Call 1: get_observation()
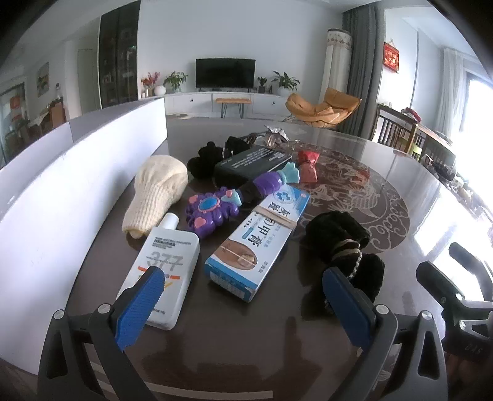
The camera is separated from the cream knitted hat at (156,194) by 20.2 centimeters.
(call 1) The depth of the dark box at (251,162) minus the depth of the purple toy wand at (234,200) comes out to 5.6 centimeters.
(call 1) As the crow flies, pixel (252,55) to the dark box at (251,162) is 296.3 centimeters.
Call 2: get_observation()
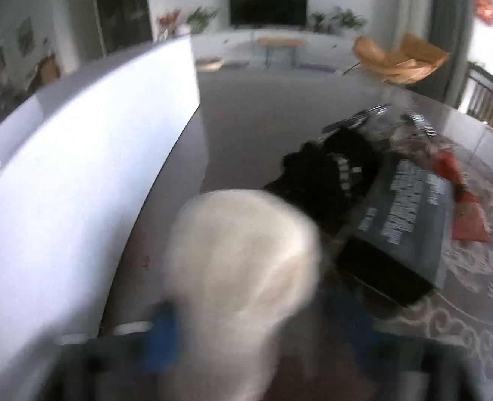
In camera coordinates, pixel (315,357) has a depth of 9.6 centimeters.
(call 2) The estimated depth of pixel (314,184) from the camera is 15.2 centimeters.
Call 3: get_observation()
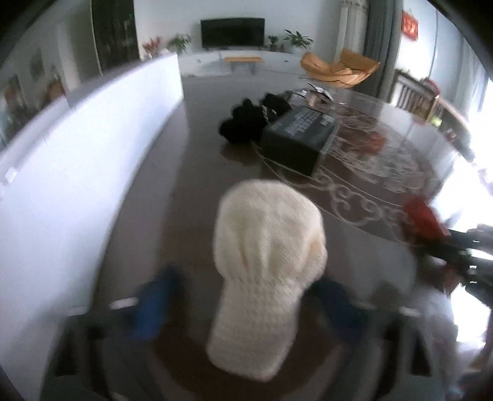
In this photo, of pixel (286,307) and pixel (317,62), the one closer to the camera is pixel (286,307).
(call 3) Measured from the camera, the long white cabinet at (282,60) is 202.0 centimeters away.
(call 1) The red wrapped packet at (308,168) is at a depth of 27.7 centimeters.
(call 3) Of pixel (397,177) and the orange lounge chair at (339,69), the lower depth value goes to pixel (397,177).
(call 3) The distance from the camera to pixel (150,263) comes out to 12.2 centimeters.
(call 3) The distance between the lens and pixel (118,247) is 12.8 centimeters.
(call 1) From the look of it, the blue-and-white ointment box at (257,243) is 16.6 centimeters from the camera.
